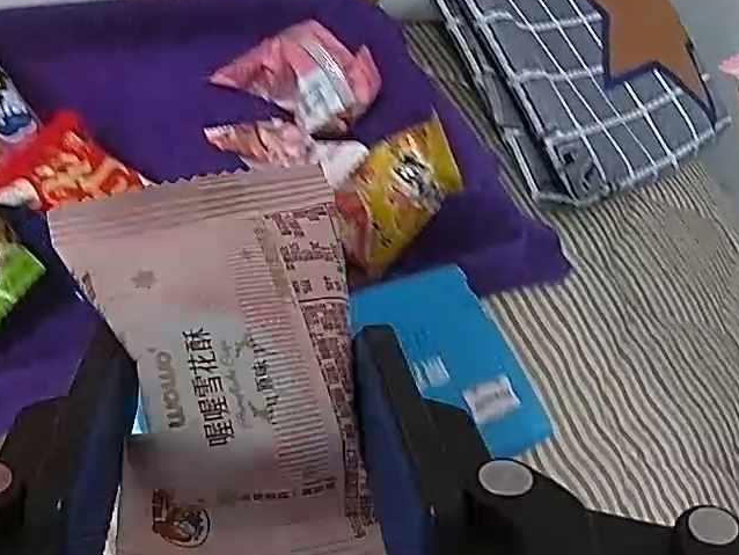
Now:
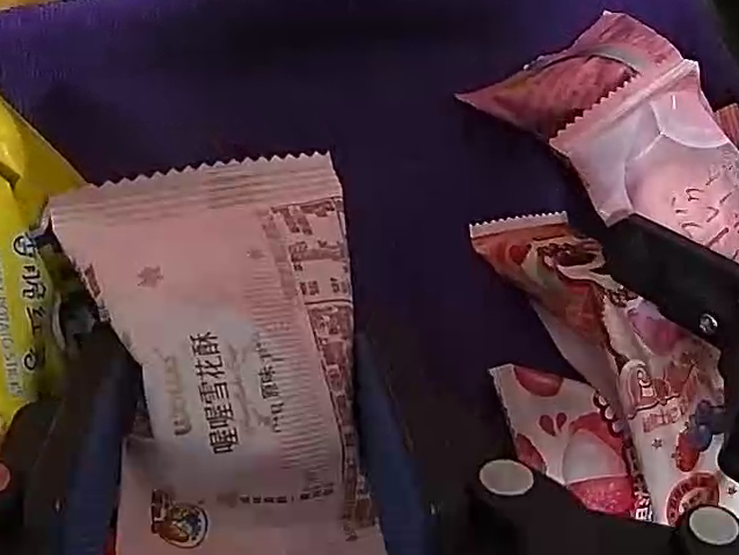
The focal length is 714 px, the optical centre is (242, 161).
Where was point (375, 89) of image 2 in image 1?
[158, 64]
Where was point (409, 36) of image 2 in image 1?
[178, 38]
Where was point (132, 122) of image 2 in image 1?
[30, 69]
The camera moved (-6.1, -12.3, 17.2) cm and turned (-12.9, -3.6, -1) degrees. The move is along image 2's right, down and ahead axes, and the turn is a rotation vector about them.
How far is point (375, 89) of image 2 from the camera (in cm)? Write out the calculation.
Match in image 1: (158, 64)
Lens distortion: small
Without the rotation = (158, 64) rotated by (12.9, 3.6, 1) degrees = (203, -108)
Disparity in y = -108 - 89 = -197 px
Pixels from centre = -108 - 161 = -269 px
Depth = (focal length · move down - pixels from centre · move ahead) / disparity = (714 · (-12.3) - (-269) · 17.2) / (-197) = (-8782.2 - (-4626.8)) / (-197) = -4155.4 / (-197) = 21.1 cm
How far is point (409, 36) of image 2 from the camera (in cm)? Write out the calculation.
Match in image 1: (178, 38)
Lens distortion: small
Without the rotation = (178, 38) rotated by (12.9, 3.6, 1) degrees = (224, -137)
Disparity in x = 224 - 409 = -185 px
Pixels from centre = 224 - 242 = -18 px
Depth = (focal length · move right - pixels from centre · move ahead) / disparity = (714 · (-6.1) - (-18) · 17.2) / (-185) = (-4355.4 - (-309.6)) / (-185) = -4045.8 / (-185) = 21.9 cm
